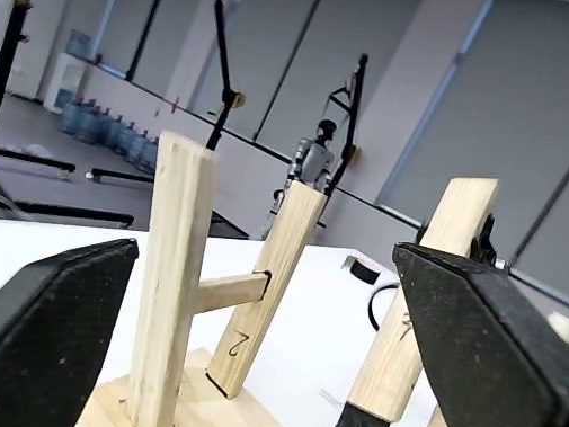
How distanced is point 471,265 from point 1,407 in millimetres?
89

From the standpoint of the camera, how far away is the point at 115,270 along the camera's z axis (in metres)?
0.086

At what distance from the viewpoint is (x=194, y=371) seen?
338 mm

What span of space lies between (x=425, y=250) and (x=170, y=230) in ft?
0.480

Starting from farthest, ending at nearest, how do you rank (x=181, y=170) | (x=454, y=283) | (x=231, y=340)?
(x=231, y=340) → (x=181, y=170) → (x=454, y=283)

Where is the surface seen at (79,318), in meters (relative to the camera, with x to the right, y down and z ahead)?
(-0.043, 0.022, 0.071)

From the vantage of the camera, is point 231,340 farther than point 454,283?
Yes

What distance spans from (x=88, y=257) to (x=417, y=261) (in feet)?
0.261

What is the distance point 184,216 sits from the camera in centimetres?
18.7

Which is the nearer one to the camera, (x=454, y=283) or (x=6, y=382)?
(x=6, y=382)

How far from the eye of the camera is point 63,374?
2.56 inches

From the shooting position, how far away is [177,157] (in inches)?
7.29

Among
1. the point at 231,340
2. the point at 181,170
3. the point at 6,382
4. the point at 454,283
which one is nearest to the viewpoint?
the point at 6,382

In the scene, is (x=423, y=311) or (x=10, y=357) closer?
(x=10, y=357)

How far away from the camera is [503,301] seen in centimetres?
6.3

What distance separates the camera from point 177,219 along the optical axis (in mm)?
191

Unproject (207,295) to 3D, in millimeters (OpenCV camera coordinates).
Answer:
(-56, 60, 244)

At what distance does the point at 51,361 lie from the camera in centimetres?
6.1

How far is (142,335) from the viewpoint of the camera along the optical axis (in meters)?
0.222

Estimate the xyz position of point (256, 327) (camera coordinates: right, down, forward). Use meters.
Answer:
(-0.027, 0.109, 0.323)

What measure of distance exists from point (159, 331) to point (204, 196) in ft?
0.307

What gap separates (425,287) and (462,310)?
0.050 ft
